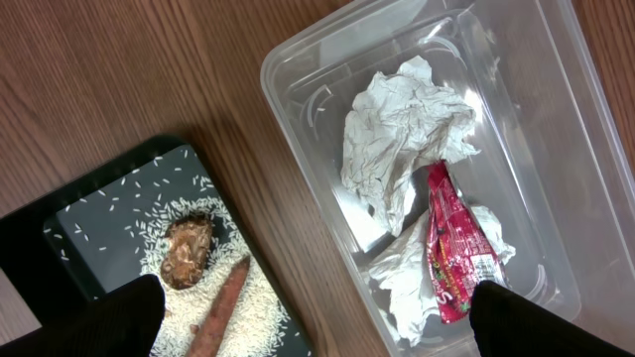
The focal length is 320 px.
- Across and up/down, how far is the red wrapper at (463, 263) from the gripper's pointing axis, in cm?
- 12.3 centimetres right / 11.1 centimetres down
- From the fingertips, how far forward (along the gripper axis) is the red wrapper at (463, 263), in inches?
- 5.6 inches
